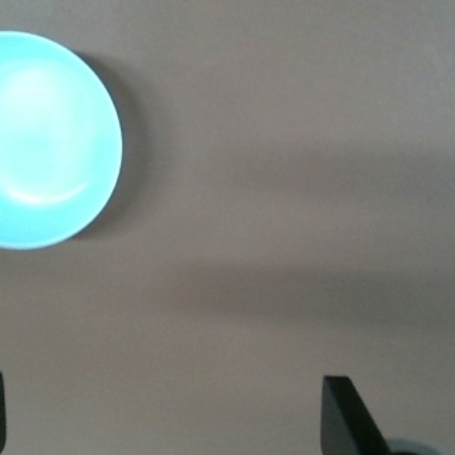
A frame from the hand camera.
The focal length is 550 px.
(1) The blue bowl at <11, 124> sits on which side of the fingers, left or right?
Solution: left
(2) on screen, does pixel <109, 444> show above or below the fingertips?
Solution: below
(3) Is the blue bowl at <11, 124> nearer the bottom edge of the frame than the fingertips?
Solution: no
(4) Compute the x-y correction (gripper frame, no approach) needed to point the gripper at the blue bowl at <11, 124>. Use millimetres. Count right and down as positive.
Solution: [-106, -80]
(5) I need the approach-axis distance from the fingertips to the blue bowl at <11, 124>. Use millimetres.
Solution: 181
